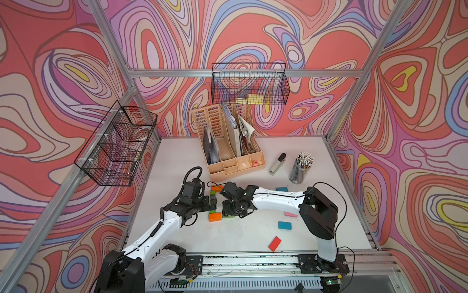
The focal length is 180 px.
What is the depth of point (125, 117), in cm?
85.8
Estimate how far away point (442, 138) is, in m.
0.575
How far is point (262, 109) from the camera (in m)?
1.120
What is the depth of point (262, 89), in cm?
102.0
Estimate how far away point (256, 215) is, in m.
0.892
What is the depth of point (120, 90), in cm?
87.6
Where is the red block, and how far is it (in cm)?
(275, 242), 80.5 cm
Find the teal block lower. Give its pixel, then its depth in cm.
(287, 226), 85.1 cm
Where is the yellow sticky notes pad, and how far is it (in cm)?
(256, 99), 84.1 cm
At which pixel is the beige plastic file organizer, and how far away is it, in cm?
(231, 145), 105.8 cm
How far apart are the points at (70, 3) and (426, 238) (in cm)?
147.6
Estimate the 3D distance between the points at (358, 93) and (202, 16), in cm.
88.4
